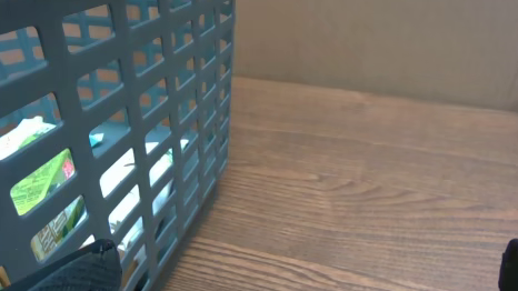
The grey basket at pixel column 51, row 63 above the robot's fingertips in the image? yes
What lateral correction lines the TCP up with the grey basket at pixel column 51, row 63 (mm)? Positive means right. -84
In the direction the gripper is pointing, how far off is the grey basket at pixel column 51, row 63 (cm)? 4.6
